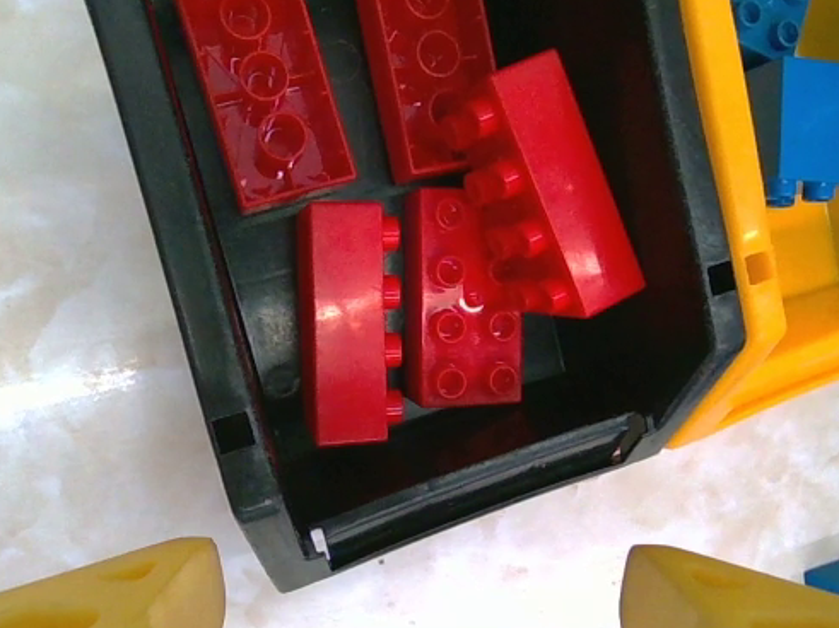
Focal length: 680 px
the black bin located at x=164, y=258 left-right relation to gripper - left
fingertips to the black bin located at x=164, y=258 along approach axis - 1.8 inches
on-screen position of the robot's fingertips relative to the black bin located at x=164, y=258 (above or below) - below
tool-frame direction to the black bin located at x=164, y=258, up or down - up
